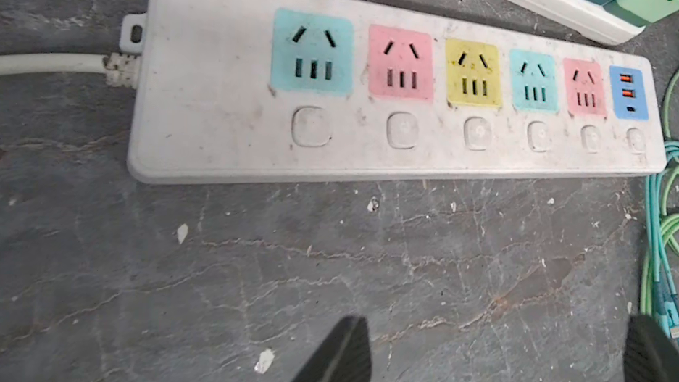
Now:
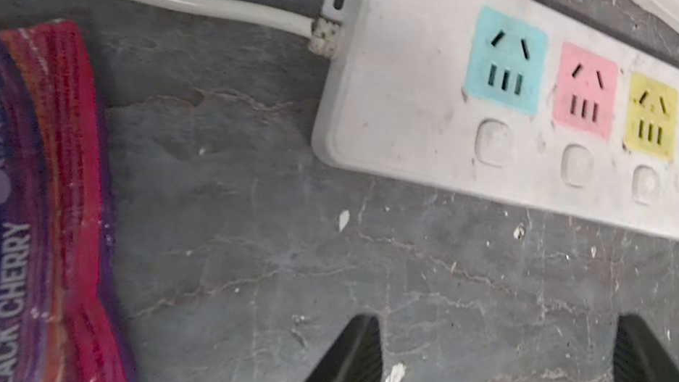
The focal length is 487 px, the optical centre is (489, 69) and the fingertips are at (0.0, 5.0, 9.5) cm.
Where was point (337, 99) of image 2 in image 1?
[136, 120]
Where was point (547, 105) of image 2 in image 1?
[362, 83]
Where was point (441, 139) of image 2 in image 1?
[253, 134]
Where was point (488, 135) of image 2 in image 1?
[302, 121]
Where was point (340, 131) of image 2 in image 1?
[142, 147]
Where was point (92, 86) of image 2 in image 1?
out of view
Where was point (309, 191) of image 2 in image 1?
[139, 214]
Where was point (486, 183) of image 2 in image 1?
[309, 163]
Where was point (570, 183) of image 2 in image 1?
[398, 146]
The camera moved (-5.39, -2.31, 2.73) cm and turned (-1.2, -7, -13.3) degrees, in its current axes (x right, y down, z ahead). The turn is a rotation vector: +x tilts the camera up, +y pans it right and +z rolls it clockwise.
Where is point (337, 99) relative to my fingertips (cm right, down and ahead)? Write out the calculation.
Same point in image 1: (136, 120)
Lens distortion: small
Corrected for the turn = (136, 120) rotated by (1.2, 7, 13.3) degrees = (219, 37)
Shift in x = 219 − 337 = -118 px
Pixels from centre = 219 − 489 = -270 px
Depth = (focal length × move right − pixels from centre × move ahead) ÷ shift = (487 × (-5.39) − (-270) × 2.73) ÷ (-118) = (-2624.93 − (-737.1)) ÷ (-118) = -1887.83 ÷ (-118) = 16.0 cm
Right of the camera = (x − centre x) × depth ÷ focal length = (337 − 489) × 16.0 ÷ 487 = -5.0 cm
Down from the camera = (y − centre y) × depth ÷ focal length = (99 − 69) × 16.0 ÷ 487 = 1.0 cm
Offset = (right, down, depth) − fingertips = (-5.0, 1.0, 16.0) − (0.0, 5.0, 9.5) = (-5.0, -4.0, 6.5) cm
Between the fingers? no
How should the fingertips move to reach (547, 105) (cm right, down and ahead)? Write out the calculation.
Same point in image 1: (362, 83)
Lens distortion: small
Corrected for the turn = (362, 83) rotated by (1.2, 7, 13.3) degrees = (425, 51)
Shift in x = 425 − 547 = -122 px
Pixels from centre = 425 − 489 = -64 px
Depth = (focal length × move right − pixels from centre × move ahead) ÷ shift = (487 × (-5.39) − (-64) × 2.73) ÷ (-122) = (-2624.93 − (-174.72)) ÷ (-122) = -2450.21 ÷ (-122) = 20.1 cm
Right of the camera = (x − centre x) × depth ÷ focal length = (547 − 489) × 20.1 ÷ 487 = 2.4 cm
Down from the camera = (y − centre y) × depth ÷ focal length = (105 − 69) × 20.1 ÷ 487 = 1.5 cm
Offset = (right, down, depth) − fingertips = (2.4, 1.5, 20.1) − (0.0, 5.0, 9.5) = (2.4, -3.5, 10.6) cm
Between the fingers? no
